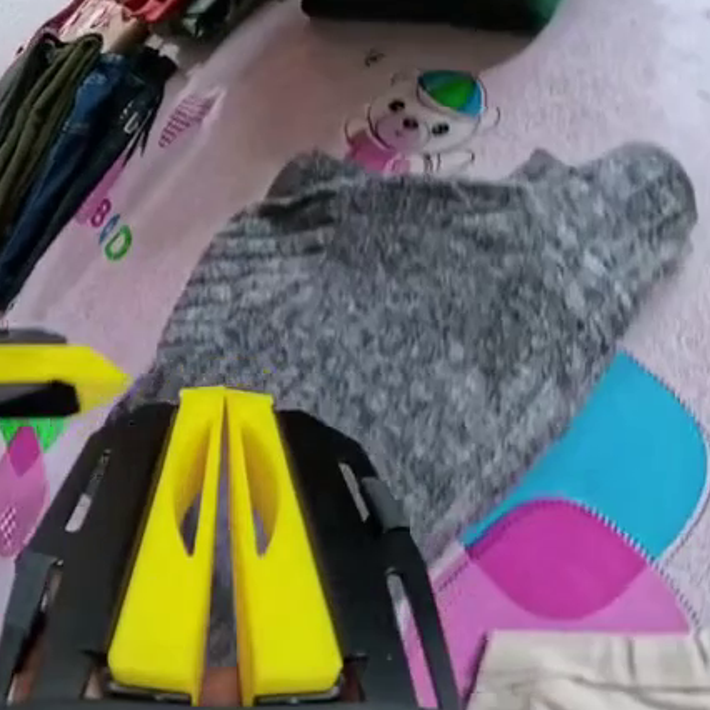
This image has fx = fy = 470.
<question>how far the point at (339, 324) from the point at (487, 520)
(in m) Tell me briefly.</question>
<answer>About 0.183m apart.</answer>
<question>Would you say the point at (339, 324) or the point at (487, 520) is farther from the camera? Tell me briefly.</question>
<answer>The point at (339, 324), I'd say.</answer>
<question>Give me the depth of the point at (475, 487). (in m) Tell me briefly.</question>
<answer>0.291m from the camera.</answer>
<question>Depth estimate for the point at (74, 435), please. (in m) Tell me briefly.</question>
<answer>Estimated at 0.493m.</answer>
<question>Which is at less depth: the point at (254, 354) or the point at (319, 127)? Answer in a sentence.</question>
<answer>The point at (254, 354) is nearer the lens.</answer>
<question>The point at (537, 594) is how far from the camera (m)? Tell me briefly.</question>
<answer>About 0.280m from the camera.</answer>
